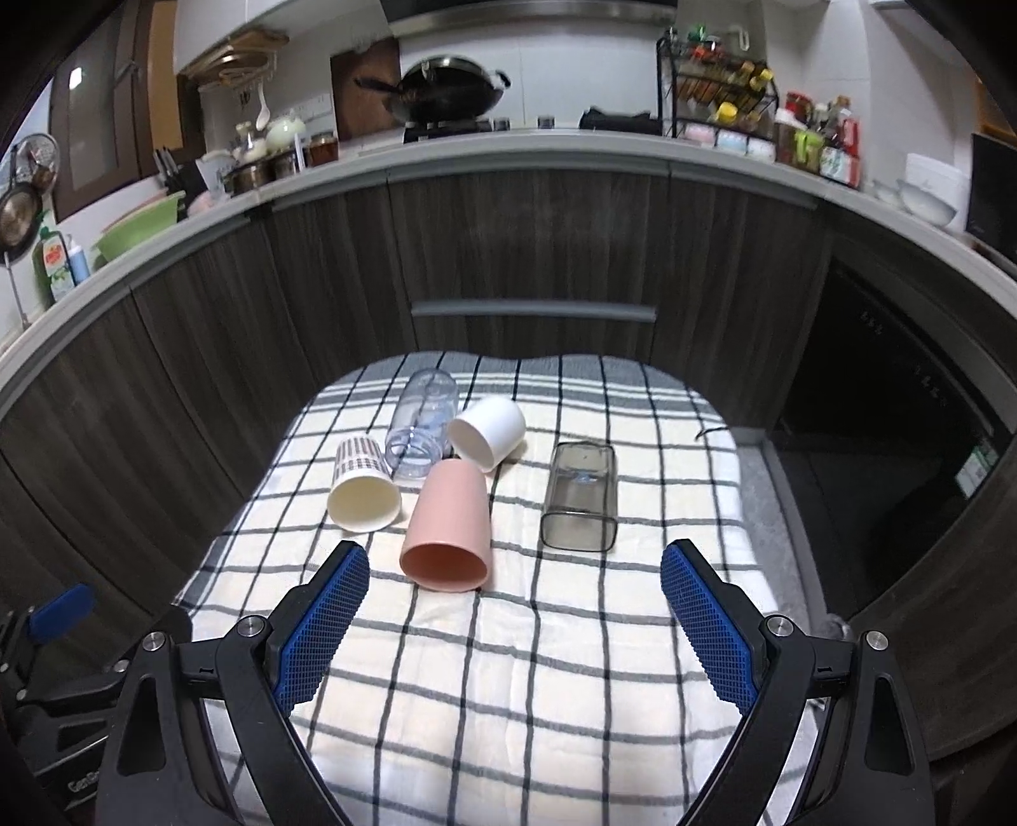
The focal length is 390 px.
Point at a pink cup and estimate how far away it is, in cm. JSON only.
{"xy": [464, 532], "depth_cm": 29.4}
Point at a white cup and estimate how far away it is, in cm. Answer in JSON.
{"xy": [489, 428], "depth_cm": 39.0}
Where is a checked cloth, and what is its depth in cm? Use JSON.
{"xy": [548, 695], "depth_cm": 25.1}
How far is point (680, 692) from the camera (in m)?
0.238
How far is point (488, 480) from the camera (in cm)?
41.9
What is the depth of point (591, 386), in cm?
53.0
